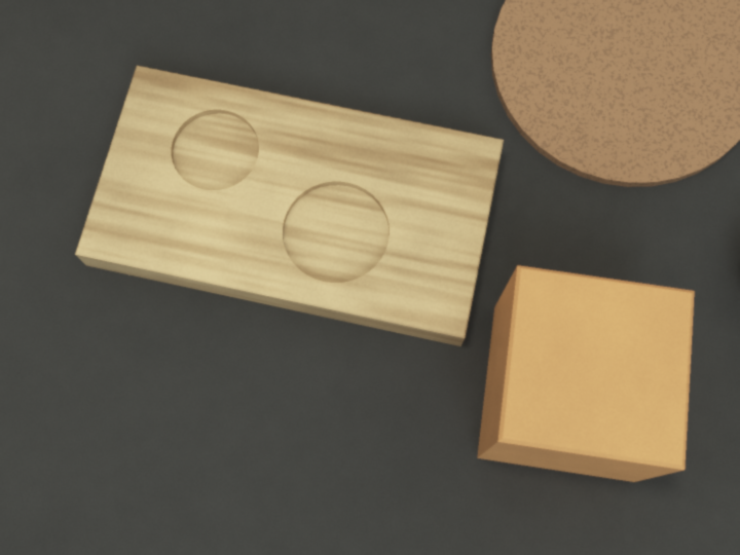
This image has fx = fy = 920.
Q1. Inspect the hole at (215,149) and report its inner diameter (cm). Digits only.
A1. 3.0

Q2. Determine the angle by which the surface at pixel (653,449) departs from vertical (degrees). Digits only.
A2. 90

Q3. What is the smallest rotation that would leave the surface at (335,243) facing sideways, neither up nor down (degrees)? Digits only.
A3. 90

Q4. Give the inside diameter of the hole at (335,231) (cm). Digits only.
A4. 3.6

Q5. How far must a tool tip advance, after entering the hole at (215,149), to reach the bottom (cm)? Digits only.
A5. 0.3

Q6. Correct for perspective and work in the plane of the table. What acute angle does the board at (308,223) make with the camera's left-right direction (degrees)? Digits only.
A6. 12

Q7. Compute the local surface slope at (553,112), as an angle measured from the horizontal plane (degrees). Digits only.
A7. 0

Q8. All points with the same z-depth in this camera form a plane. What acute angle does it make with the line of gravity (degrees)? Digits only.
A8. 74

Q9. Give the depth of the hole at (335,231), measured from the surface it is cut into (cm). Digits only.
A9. 0.3

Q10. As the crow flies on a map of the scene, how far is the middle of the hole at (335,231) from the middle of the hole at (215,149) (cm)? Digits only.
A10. 5.1

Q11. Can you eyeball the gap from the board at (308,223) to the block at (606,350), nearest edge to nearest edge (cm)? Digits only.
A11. 0.9

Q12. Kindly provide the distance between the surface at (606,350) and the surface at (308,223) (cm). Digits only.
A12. 11.0

